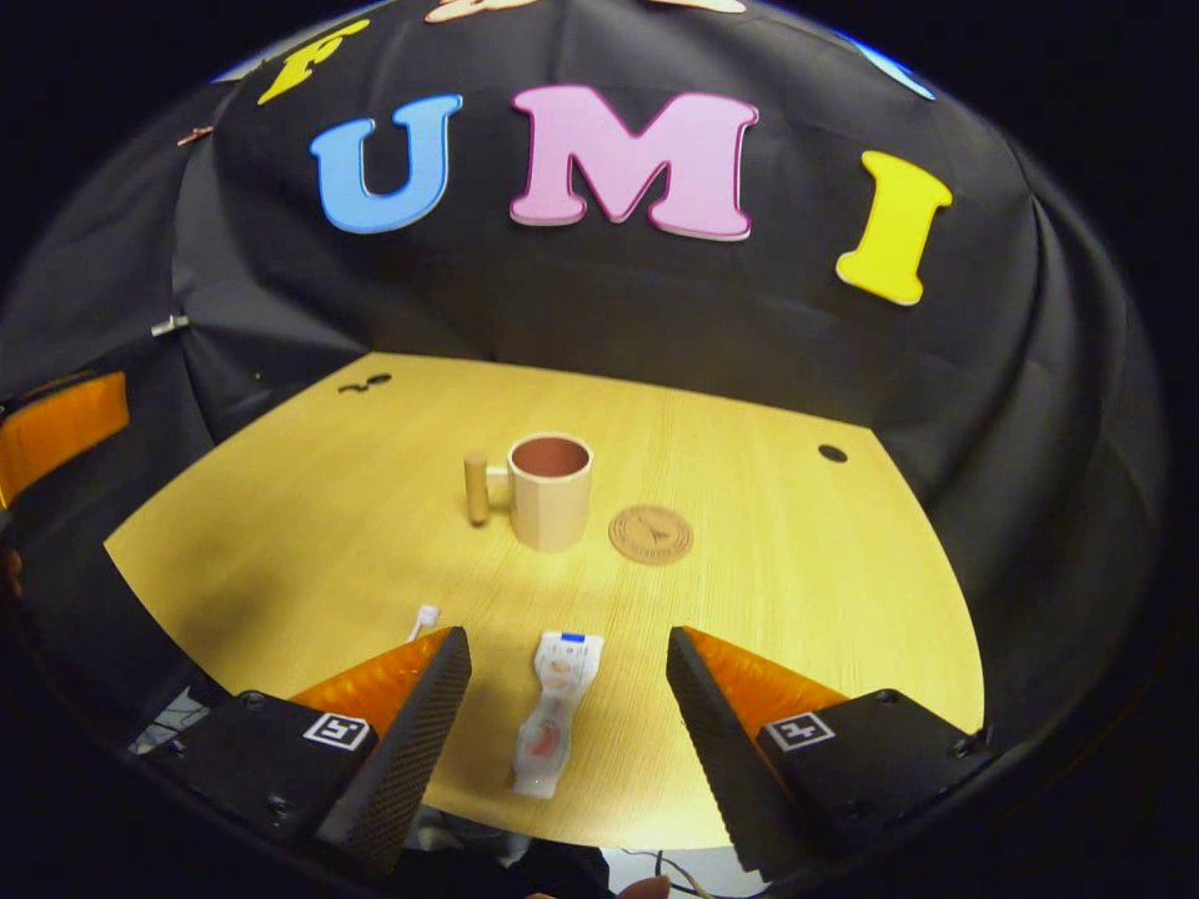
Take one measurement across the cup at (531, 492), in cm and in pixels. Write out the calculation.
Real size: about 11.7 cm
Edges: (467, 492), (588, 492)
Size in the image = 588 - 467 = 121 px
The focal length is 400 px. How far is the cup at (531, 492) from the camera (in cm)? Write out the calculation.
Depth = focal length * real size / size in the image = 400 * 11.7 / 121 = 38.7 cm
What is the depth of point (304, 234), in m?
0.55
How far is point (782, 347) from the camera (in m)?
0.60
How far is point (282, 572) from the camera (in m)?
0.33
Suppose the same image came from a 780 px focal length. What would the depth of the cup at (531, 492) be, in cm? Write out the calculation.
Depth = focal length * real size / size in the image = 780 * 11.7 / 121 = 75.4 cm
